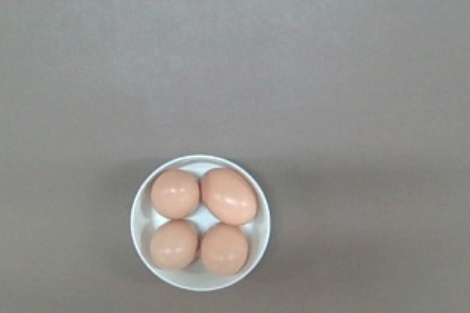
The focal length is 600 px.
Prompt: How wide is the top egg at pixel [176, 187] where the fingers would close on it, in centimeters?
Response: 4.0 cm

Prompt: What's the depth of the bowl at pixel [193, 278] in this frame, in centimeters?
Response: 52.1 cm

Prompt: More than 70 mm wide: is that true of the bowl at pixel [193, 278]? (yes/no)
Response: Yes

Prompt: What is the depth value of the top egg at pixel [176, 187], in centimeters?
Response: 50.3 cm

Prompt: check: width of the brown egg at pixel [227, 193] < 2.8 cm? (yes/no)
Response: No

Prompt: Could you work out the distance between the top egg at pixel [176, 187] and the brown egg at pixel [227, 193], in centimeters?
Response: 4.4 cm

